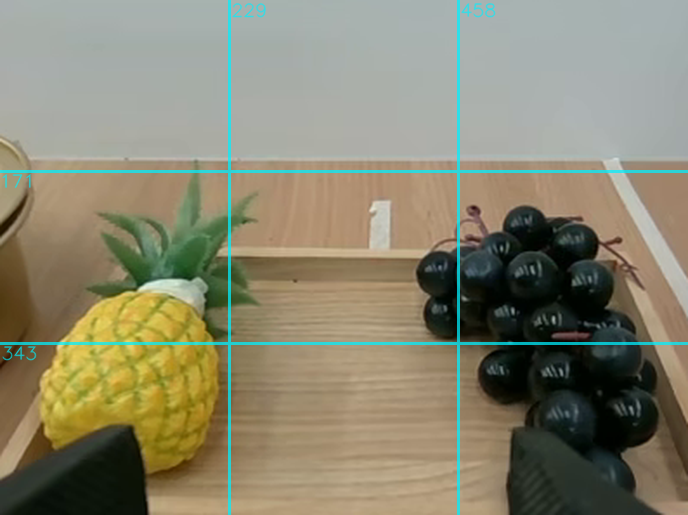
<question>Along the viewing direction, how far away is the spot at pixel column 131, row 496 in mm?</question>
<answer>115</answer>
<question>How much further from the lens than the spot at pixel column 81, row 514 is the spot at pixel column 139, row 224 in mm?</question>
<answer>208</answer>
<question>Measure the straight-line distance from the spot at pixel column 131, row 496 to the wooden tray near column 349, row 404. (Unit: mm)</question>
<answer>176</answer>
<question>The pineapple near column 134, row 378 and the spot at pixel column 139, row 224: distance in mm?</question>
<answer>97</answer>
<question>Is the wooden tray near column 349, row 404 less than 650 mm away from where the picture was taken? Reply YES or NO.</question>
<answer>YES.</answer>
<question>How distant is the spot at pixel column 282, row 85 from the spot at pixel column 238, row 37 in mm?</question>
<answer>42</answer>
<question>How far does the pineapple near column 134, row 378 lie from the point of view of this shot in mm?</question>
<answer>230</answer>
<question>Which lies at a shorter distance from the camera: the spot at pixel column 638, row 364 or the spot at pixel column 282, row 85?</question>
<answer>spot at pixel column 638, row 364</answer>
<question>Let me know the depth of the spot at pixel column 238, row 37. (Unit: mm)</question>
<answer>453</answer>
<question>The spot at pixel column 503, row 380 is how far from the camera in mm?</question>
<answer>270</answer>
